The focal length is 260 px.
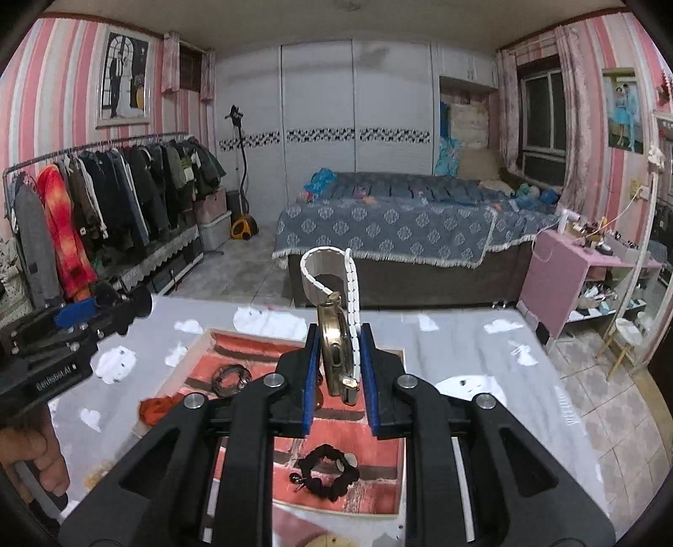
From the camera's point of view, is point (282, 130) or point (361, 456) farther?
point (282, 130)

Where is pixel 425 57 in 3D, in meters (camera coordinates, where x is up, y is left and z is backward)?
(2.733, -1.159, -2.400)

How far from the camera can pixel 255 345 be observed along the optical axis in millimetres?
406

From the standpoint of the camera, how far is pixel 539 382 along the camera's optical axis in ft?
0.91

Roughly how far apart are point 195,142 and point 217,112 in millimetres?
1268

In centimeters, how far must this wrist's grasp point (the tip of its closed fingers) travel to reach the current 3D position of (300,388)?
5.7

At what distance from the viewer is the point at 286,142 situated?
311.7cm

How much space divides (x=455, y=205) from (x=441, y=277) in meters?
0.45

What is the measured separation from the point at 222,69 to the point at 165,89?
48.30 inches

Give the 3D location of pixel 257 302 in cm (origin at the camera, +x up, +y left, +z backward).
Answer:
(-26.2, 58.8, -187.1)

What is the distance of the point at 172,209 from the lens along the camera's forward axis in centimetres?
188.2

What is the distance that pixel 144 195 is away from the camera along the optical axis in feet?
4.69

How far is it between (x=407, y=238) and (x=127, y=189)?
6.115 feet

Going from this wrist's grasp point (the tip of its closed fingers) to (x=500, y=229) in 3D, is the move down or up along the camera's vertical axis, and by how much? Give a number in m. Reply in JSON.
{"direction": "up", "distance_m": 0.275}

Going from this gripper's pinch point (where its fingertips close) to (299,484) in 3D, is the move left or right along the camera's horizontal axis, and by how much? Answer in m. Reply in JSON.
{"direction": "left", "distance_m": 0.041}

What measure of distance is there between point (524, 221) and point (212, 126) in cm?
381.0

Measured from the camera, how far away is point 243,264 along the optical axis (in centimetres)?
248.1

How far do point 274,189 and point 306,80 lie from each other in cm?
157.8

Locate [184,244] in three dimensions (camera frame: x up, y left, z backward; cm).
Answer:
(22.9, 147.7, -222.9)

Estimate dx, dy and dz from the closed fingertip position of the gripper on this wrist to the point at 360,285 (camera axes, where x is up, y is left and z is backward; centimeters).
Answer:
(-7.6, -14.9, -146.6)

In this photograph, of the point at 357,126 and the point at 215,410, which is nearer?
the point at 215,410

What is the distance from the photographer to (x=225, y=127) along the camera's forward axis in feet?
9.92

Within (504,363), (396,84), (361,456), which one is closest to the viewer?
(361,456)

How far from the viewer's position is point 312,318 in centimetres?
48.6

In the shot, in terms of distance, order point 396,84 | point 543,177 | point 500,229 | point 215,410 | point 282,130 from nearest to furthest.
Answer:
point 215,410 → point 500,229 → point 543,177 → point 396,84 → point 282,130

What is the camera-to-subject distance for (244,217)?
121.28 inches

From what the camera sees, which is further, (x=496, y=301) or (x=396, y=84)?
(x=396, y=84)
